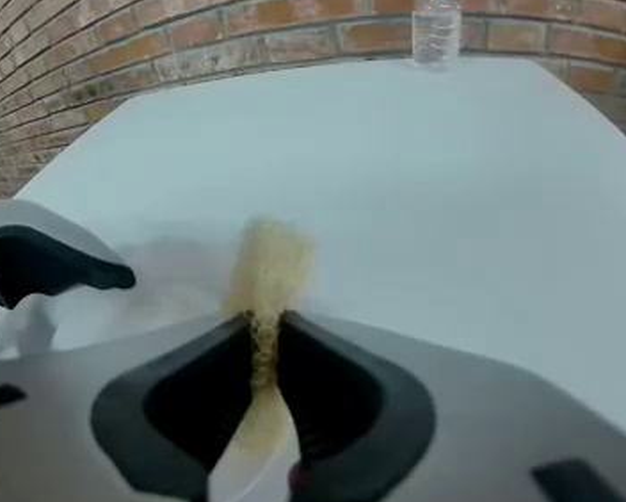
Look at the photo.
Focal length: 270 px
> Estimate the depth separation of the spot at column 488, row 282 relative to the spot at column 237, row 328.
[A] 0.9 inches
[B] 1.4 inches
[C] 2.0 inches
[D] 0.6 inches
[C]
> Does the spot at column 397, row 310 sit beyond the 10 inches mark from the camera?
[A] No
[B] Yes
[A]
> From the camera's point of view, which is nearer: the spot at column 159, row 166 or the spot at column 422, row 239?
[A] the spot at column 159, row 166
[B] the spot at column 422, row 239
[B]
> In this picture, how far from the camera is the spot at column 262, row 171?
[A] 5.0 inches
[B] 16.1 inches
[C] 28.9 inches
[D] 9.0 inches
[D]
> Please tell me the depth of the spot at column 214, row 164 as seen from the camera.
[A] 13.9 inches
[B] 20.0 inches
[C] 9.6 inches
[C]
